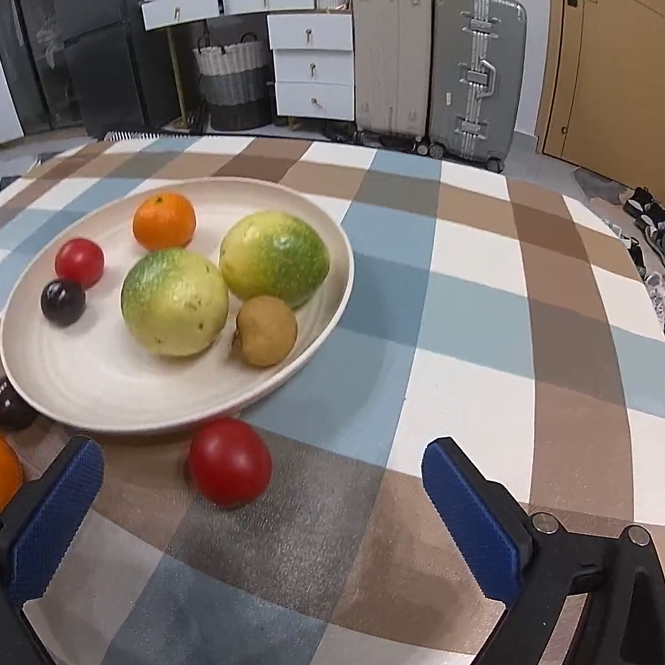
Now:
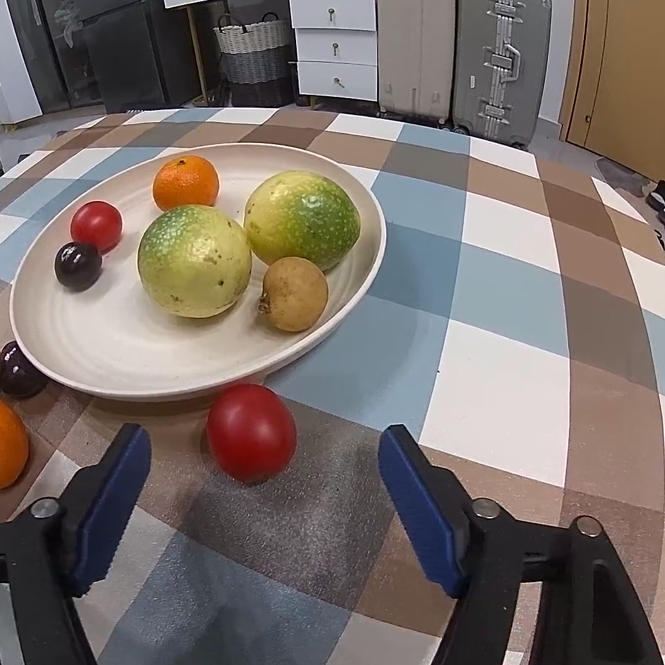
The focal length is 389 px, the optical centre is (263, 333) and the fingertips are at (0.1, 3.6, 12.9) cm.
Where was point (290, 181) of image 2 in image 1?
[261, 223]
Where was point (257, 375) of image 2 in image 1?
[233, 409]
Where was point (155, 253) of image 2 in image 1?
[138, 298]
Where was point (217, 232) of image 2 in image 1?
[196, 279]
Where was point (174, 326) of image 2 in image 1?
[157, 362]
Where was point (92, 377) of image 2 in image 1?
[79, 410]
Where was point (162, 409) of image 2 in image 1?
[147, 440]
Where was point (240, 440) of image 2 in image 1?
[219, 469]
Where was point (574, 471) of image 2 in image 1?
[541, 488]
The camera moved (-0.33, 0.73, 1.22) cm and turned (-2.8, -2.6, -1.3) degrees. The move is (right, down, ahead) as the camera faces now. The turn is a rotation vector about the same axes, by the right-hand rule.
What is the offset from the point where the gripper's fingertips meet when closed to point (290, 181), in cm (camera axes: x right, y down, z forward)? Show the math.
In image 1: (261, 223)
Lens distortion: too large to triangulate
Estimated depth ≈ 17.3 cm
Right of the camera ≈ 1.2 cm
Down from the camera ≈ -7.1 cm
Offset = (right, down, depth) − fingertips = (1.2, -7.1, 17.3) − (0.1, 3.6, 12.9) = (1.1, -10.7, 4.4) cm
Would the fingertips close on that exact spot? no
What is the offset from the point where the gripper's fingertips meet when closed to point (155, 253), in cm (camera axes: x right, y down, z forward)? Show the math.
In image 1: (138, 298)
Lens distortion: too large to triangulate
Estimated depth ≈ 15.7 cm
Right of the camera ≈ -4.6 cm
Down from the camera ≈ -3.4 cm
Offset = (right, down, depth) − fingertips = (-4.6, -3.4, 15.7) − (0.1, 3.6, 12.9) = (-4.7, -7.0, 2.8) cm
Would the fingertips close on that exact spot? no
